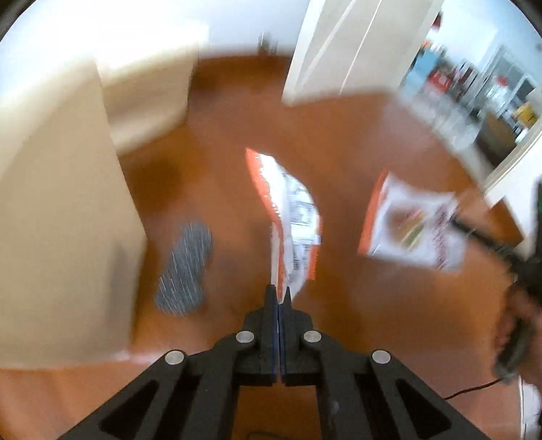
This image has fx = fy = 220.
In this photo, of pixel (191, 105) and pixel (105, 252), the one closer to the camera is pixel (105, 252).
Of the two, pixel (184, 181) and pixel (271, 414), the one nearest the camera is pixel (271, 414).
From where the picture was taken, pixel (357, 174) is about 49.5 cm away.
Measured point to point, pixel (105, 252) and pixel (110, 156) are 8.7 cm apart.
